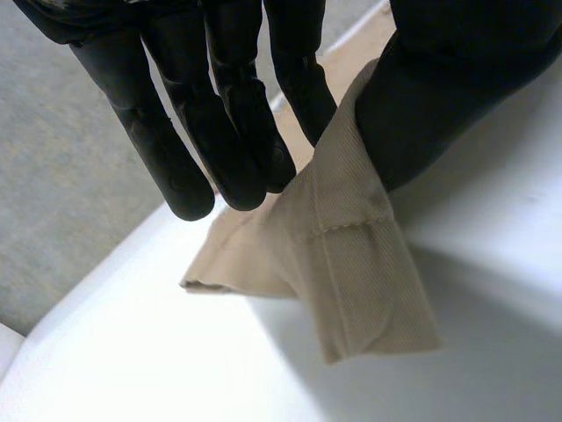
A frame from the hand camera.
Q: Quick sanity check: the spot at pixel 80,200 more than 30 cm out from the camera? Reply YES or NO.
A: YES
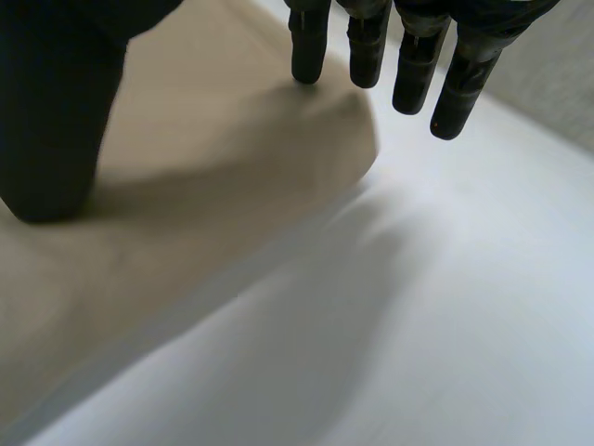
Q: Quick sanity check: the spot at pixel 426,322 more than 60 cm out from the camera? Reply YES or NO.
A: NO
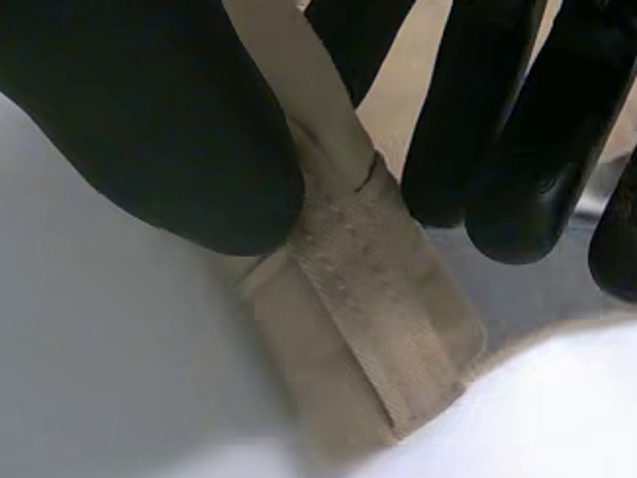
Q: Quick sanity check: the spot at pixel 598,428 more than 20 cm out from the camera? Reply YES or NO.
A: YES
